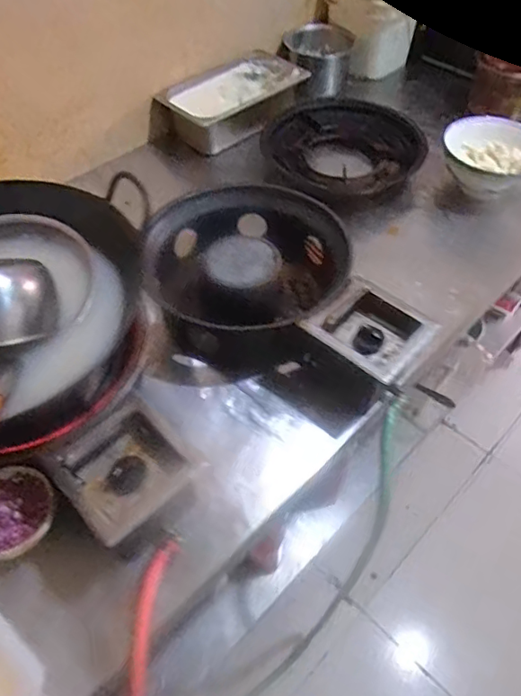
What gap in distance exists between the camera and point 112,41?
1.015 m

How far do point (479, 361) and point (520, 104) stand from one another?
1.927 feet

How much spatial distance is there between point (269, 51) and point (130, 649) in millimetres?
1273

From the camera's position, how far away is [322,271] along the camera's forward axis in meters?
0.910

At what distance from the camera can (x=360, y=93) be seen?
133.1 centimetres

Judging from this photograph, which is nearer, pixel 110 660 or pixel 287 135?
pixel 110 660

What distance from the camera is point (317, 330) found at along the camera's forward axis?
702 mm

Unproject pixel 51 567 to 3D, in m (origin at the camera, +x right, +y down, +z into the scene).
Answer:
(-0.245, 0.258, 0.629)

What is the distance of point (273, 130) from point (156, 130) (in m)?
0.258

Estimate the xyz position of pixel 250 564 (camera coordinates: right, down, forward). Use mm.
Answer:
(-20, 409, 1017)

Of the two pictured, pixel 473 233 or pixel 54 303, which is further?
pixel 473 233

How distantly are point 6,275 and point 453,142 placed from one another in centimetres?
85.2

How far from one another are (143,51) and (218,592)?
1.055 m

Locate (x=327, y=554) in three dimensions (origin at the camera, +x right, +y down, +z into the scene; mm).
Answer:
(155, 479, 1246)

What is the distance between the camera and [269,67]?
1.276 meters

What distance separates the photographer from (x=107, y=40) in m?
1.008

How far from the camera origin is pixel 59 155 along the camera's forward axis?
1.065m

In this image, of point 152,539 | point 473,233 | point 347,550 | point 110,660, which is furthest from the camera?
point 347,550

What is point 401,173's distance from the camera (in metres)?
1.039

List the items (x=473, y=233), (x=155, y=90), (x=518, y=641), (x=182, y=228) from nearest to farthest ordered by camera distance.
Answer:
(x=182, y=228), (x=473, y=233), (x=155, y=90), (x=518, y=641)

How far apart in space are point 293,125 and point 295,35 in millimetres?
335

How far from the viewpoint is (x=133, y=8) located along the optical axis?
1.008 m

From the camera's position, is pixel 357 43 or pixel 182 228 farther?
pixel 357 43
